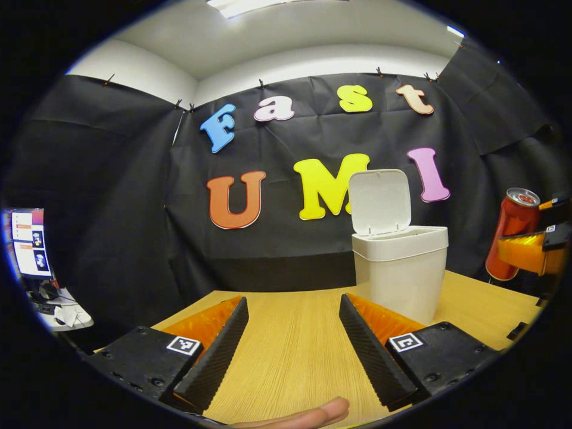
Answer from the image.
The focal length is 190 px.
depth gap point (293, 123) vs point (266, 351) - 55.6 cm
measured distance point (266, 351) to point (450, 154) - 117.0 cm
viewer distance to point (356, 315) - 10.6 cm
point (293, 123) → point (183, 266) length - 99.1 cm
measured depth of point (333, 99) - 84.9 cm
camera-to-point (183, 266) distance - 82.6 cm
